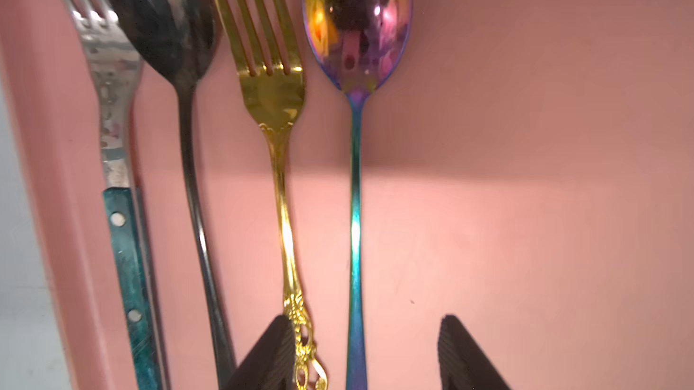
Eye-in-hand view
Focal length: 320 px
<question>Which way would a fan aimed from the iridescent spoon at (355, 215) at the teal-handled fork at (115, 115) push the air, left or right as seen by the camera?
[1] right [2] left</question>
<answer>[2] left</answer>
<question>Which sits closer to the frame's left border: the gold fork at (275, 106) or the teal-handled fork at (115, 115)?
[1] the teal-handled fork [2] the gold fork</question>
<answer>[1] the teal-handled fork</answer>
